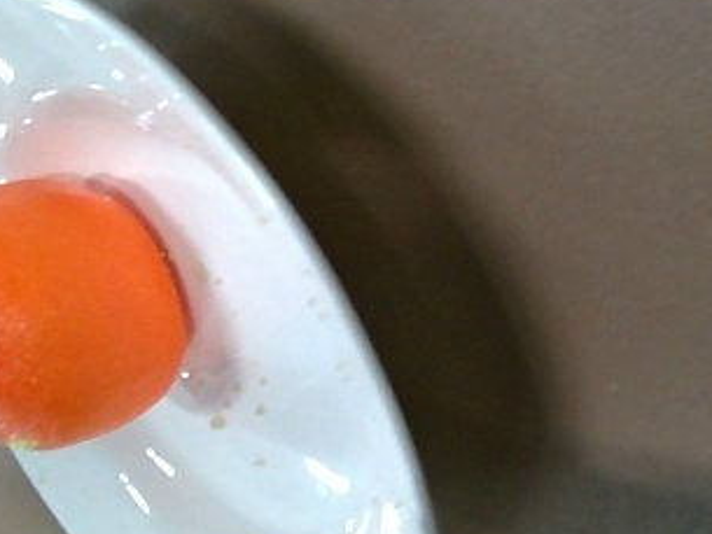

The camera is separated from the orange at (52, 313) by 217 mm.
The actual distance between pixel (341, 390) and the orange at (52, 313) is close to 71 mm.
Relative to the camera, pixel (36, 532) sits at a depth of 484 mm.
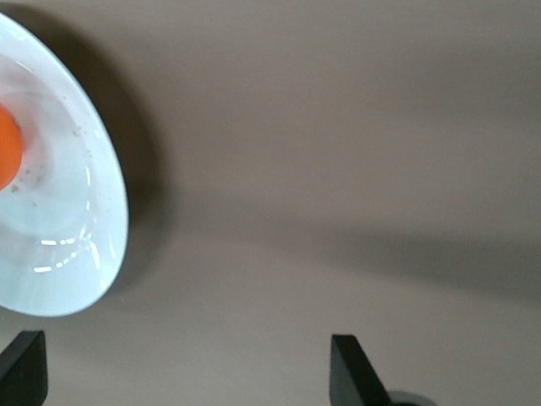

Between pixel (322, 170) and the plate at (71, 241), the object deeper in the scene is the plate at (71, 241).
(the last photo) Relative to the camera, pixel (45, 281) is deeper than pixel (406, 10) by 119 mm.
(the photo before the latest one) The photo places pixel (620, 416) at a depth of 163 mm.
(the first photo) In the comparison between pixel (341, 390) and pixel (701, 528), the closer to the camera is pixel (701, 528).
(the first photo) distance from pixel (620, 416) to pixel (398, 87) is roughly 74 mm
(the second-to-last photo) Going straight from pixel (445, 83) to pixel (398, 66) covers 11 mm.
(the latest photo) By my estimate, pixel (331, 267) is 282 mm from the camera.
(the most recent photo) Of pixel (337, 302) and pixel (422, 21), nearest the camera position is pixel (422, 21).
